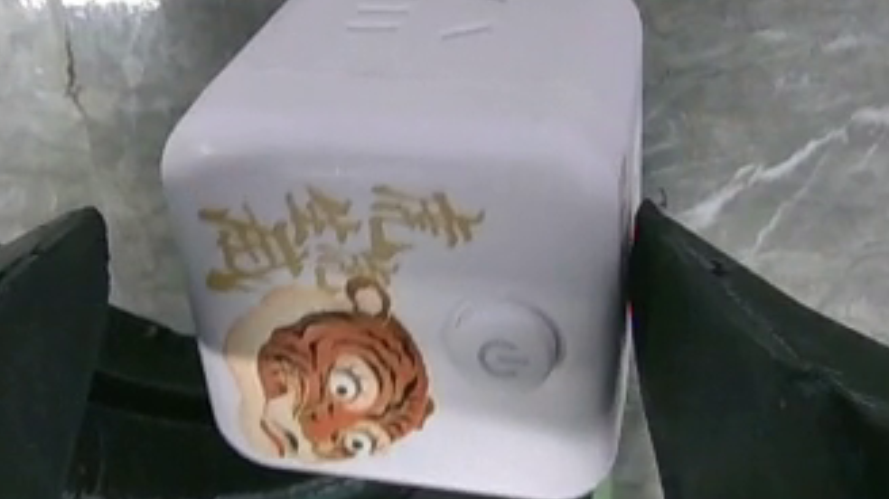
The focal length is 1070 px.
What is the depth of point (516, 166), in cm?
12.2
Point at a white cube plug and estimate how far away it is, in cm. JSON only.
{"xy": [407, 139], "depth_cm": 12.5}
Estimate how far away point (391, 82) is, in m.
0.134
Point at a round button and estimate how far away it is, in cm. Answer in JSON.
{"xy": [505, 340], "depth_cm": 13.2}
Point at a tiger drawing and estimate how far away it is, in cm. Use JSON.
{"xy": [340, 370], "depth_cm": 13.8}
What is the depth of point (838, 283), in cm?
22.0
